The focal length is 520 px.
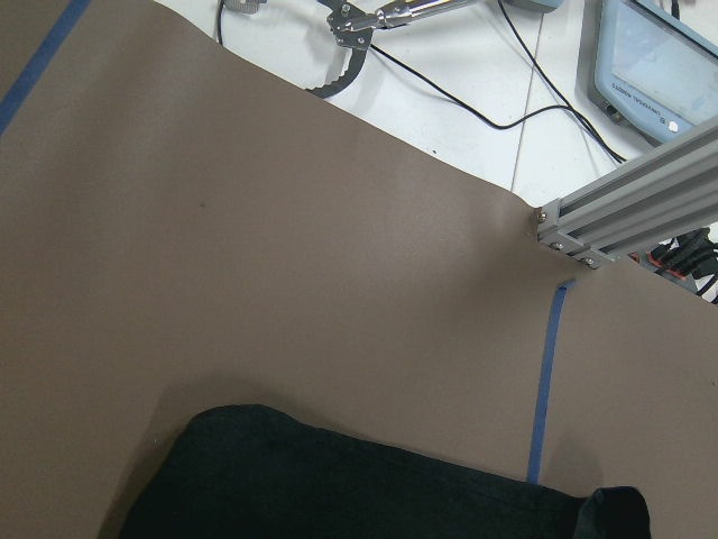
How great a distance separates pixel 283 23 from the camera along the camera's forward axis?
525 mm

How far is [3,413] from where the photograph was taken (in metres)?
0.261

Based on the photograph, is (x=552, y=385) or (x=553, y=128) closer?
(x=552, y=385)

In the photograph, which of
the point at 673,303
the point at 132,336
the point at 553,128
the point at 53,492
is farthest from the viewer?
the point at 553,128

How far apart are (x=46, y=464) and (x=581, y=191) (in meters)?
0.389

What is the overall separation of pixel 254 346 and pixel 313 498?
0.310ft

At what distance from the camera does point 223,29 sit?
1.630 ft

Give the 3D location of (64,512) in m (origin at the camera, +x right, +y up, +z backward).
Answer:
(-0.148, -0.120, -0.260)

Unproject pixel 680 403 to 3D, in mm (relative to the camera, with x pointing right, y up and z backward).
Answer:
(276, -113, -448)

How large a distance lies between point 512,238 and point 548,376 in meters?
0.111

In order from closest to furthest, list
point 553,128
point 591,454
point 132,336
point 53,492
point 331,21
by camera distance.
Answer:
point 53,492, point 132,336, point 591,454, point 331,21, point 553,128

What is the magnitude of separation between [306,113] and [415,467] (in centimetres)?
25.4

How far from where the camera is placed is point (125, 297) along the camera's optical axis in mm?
297

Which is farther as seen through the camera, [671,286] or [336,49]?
[336,49]

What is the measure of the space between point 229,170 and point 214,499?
199 millimetres

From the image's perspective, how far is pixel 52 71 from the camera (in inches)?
12.41

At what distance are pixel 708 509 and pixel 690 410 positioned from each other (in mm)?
79

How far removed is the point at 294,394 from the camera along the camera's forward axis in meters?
0.321

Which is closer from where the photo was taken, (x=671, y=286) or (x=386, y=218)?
(x=386, y=218)

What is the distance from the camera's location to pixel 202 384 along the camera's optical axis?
0.302 m

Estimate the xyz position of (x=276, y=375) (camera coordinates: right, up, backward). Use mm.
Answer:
(-51, -63, -319)

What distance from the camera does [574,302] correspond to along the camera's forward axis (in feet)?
1.409

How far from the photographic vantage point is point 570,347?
1.363ft
